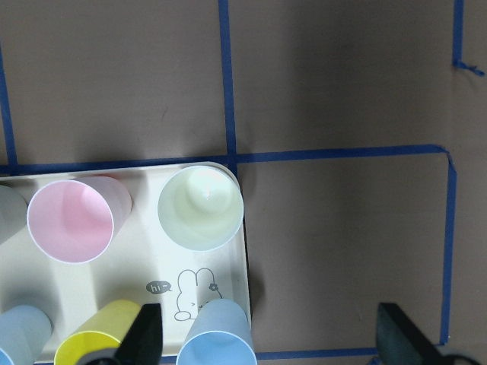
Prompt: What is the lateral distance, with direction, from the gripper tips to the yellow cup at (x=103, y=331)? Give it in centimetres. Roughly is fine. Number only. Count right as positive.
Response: -15

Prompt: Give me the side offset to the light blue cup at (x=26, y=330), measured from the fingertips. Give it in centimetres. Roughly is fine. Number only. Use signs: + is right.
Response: -25

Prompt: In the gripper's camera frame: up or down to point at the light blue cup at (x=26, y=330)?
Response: down

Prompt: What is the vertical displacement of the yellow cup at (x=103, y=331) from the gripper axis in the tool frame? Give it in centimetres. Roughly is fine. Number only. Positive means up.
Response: -10

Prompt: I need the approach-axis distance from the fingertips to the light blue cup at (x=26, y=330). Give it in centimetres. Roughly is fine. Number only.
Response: 20

